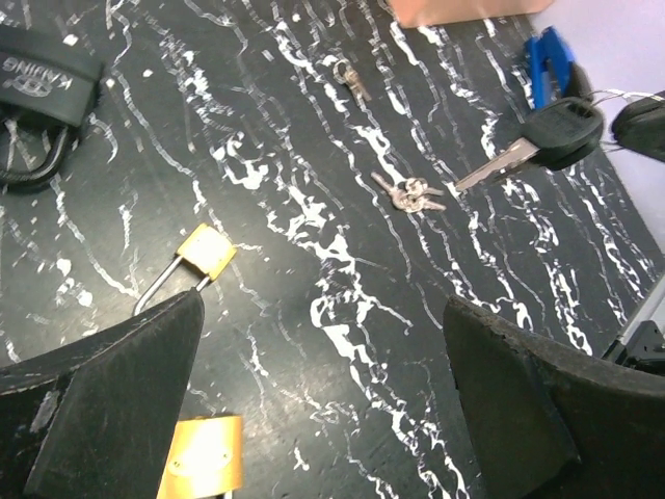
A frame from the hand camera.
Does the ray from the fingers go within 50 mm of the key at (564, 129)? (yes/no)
no
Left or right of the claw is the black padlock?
left
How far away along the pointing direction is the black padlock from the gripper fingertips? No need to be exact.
138 mm
